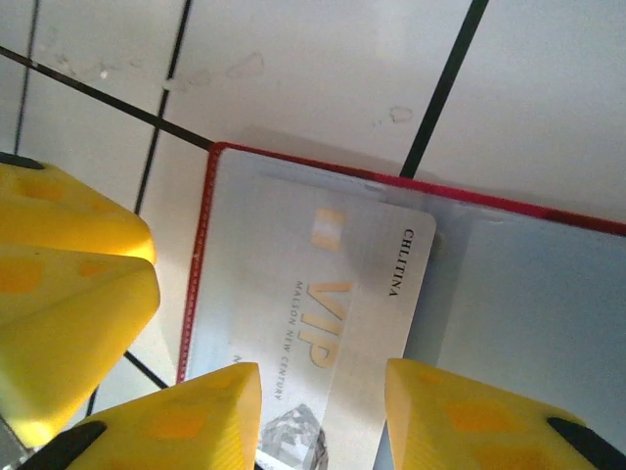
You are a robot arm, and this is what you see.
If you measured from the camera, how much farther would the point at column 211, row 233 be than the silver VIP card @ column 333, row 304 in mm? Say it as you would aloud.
twenty-seven millimetres
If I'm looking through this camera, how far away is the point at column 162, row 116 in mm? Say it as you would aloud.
one hundred forty-nine millimetres
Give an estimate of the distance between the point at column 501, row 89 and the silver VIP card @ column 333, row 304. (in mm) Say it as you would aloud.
sixty-nine millimetres
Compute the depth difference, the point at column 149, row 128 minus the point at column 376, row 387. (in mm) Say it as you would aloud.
fifty-two millimetres
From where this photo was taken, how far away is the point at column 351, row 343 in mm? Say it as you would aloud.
one hundred three millimetres
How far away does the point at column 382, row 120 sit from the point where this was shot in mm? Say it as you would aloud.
one hundred eight millimetres
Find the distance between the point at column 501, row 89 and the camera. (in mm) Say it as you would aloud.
ninety-four millimetres
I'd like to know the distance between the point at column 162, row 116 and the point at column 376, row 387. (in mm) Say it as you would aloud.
one hundred twenty-four millimetres
